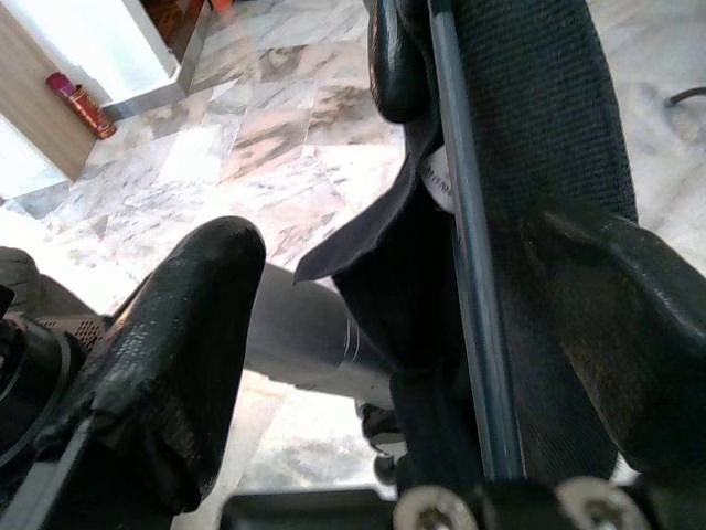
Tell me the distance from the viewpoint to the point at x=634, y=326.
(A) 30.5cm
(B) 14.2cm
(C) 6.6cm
C
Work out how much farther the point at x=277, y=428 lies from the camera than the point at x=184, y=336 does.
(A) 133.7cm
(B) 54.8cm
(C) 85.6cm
C
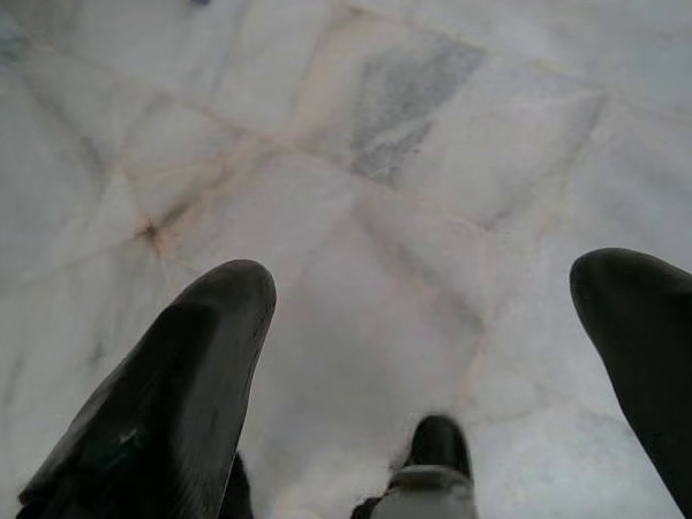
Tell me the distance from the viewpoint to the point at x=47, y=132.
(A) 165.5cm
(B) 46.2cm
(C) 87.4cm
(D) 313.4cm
C
